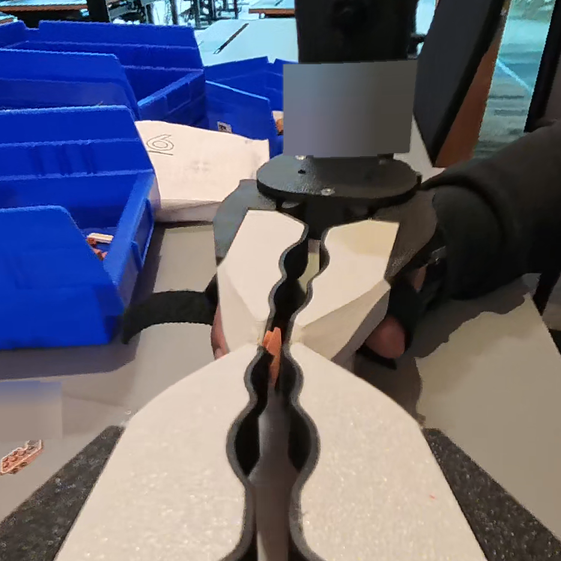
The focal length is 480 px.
Relative to the camera, the grey table at x=499, y=412 sits at a depth of 27.3 centimetres.
In camera coordinates, pixel x=80, y=320 has a depth of 32.0 centimetres.
The distance of pixel x=80, y=320 from pixel x=176, y=338 is about 6.4 centimetres.
Of pixel x=164, y=446 and pixel x=50, y=356, the one nearer the lens is pixel x=164, y=446.
Between pixel x=103, y=181 and pixel x=347, y=326, the one lying at greater depth is pixel x=103, y=181.
Pixel x=182, y=256 sits deeper in the scene than pixel x=176, y=338, by 10.5 centimetres.
